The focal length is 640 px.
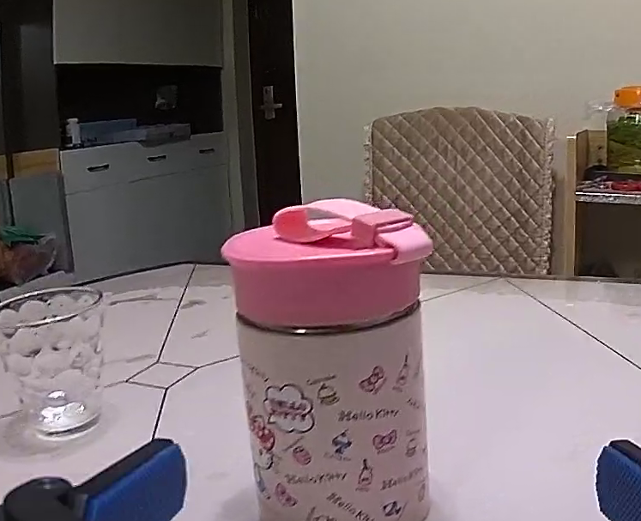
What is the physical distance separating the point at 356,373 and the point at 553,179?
115.2 cm

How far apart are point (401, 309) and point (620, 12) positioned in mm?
1308

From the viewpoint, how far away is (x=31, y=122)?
2.48 metres

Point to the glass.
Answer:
[51, 361]

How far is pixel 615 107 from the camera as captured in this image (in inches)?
47.50

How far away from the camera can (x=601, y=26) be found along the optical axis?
1.28 metres

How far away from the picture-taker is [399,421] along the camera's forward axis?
27.1 cm

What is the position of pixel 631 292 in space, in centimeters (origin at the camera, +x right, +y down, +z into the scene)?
(33.7, 3.2, 63.8)

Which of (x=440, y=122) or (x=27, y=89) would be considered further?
(x=27, y=89)

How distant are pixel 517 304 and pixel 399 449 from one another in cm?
39.9

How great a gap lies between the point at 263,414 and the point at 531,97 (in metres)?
1.30

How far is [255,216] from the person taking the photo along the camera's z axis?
3497 millimetres

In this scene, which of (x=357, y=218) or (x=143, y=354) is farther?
(x=143, y=354)

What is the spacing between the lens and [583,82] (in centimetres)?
132.4

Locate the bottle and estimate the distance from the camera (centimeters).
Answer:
[341,430], 26.1 centimeters

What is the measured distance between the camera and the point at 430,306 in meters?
0.64

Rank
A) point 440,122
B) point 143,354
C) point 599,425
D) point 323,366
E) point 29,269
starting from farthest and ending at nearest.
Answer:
1. point 29,269
2. point 440,122
3. point 143,354
4. point 599,425
5. point 323,366

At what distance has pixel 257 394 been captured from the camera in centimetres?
27.4

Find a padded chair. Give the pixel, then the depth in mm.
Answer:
(461, 194), 1370 mm

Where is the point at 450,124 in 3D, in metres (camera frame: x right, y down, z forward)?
(0.283, -0.301, 1.370)
